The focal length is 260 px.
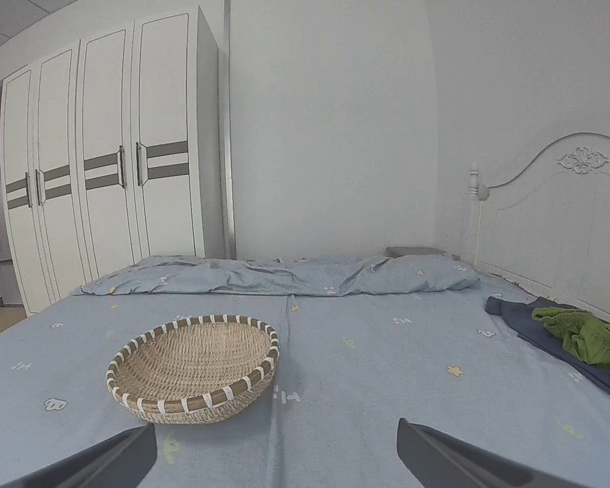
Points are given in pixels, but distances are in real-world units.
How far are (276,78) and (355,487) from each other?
217.0cm

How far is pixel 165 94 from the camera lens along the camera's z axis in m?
1.266

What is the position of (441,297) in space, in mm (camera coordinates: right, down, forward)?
(476, 170, 861)

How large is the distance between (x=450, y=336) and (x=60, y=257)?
81.73 inches

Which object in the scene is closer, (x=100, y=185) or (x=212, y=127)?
(x=100, y=185)

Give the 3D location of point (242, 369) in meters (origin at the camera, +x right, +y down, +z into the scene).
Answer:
(-0.109, 0.217, 0.421)

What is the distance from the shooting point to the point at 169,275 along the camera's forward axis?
920 millimetres

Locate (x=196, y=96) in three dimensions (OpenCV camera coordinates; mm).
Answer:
(-551, -809, 1288)

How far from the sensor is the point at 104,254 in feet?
4.401

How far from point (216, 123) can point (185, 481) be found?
1923 mm

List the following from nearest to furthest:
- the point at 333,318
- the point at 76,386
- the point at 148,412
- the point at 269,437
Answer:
the point at 148,412, the point at 269,437, the point at 76,386, the point at 333,318

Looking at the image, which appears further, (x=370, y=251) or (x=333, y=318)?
(x=370, y=251)

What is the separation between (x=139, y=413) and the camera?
0.236 metres

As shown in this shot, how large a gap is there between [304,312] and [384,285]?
0.349m

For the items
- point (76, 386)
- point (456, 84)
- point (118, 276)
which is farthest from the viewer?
point (456, 84)

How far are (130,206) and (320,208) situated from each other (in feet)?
4.079

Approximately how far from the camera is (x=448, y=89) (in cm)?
168.7

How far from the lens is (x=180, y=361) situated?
1.436 feet

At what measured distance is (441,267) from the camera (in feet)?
3.399

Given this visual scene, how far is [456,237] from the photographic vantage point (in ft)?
5.594

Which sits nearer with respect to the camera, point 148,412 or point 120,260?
point 148,412

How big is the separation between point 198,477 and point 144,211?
1443 mm

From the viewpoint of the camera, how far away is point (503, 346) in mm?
518
